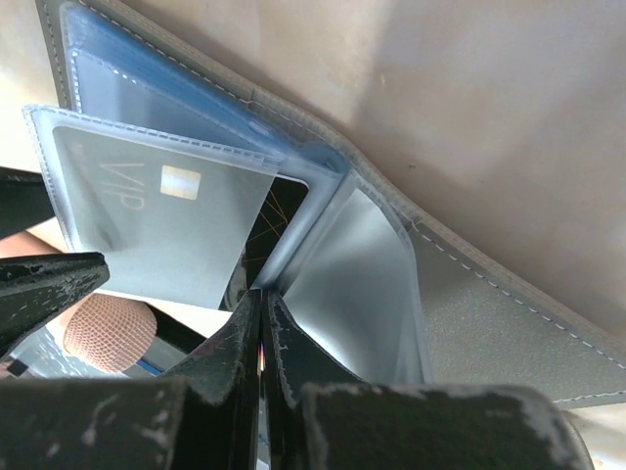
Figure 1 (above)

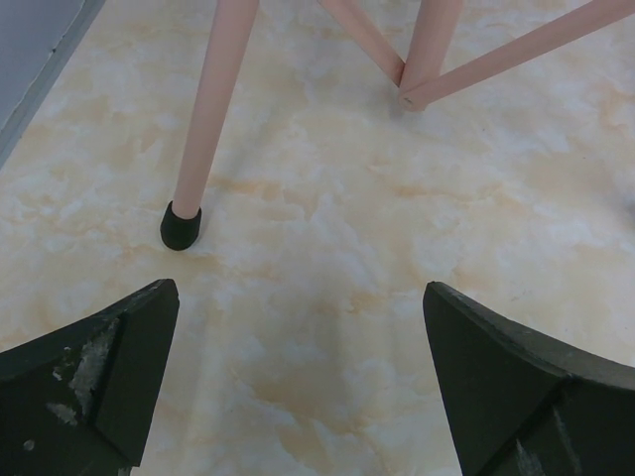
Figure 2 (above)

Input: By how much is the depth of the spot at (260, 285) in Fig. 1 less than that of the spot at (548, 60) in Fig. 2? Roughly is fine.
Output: 0.17 metres
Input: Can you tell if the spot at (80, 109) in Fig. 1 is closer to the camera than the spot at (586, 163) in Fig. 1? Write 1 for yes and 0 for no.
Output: 0
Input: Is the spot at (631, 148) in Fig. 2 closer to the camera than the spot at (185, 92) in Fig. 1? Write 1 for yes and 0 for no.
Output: 0
